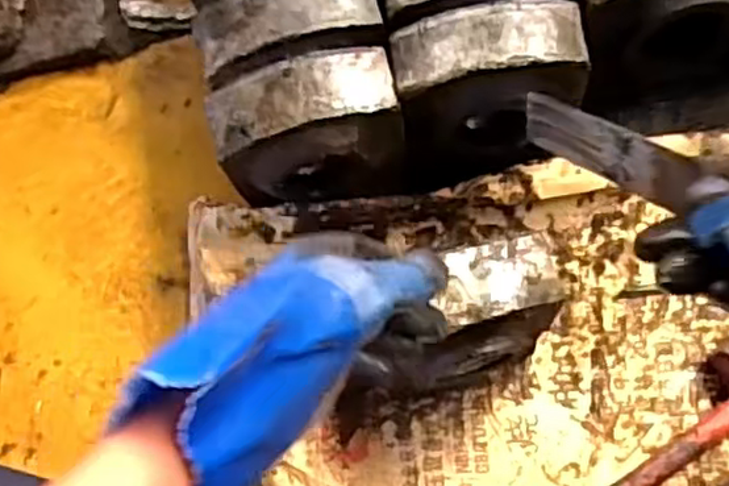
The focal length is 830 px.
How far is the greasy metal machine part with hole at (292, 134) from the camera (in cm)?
71.8
